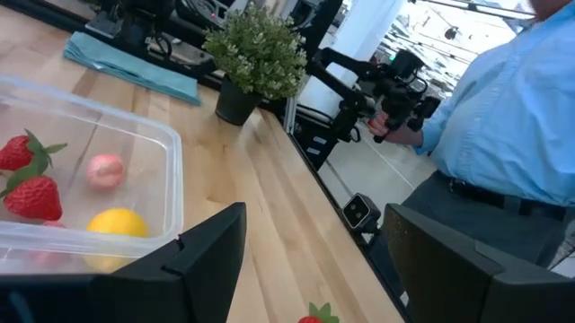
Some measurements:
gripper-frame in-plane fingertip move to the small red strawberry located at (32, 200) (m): 0.202 left; 0.043 down
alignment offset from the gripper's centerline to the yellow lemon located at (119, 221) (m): 0.138 left; 0.058 down
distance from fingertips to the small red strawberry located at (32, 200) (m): 0.228
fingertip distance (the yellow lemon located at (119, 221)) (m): 0.175
